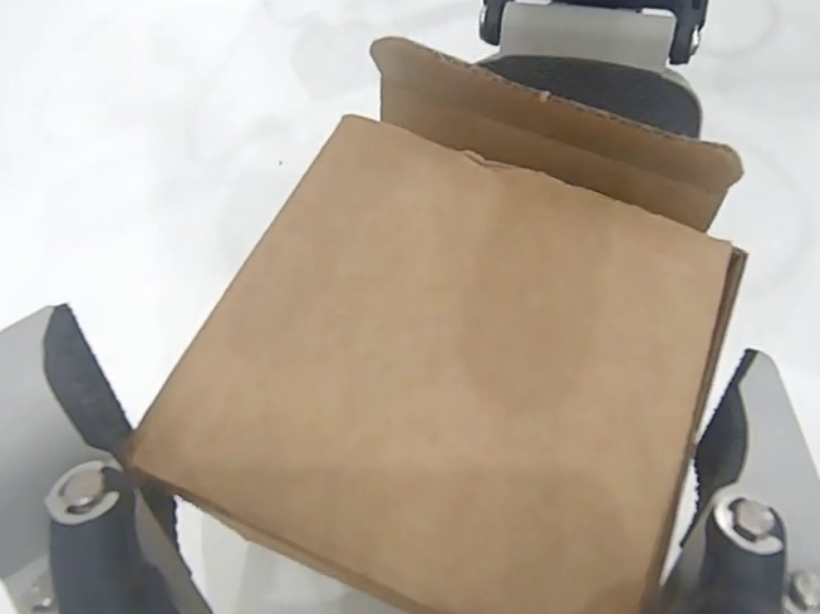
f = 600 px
Does the carton measure less than 0.04 metres from side to side?
No.
Find the depth of the carton. [meters]
0.094
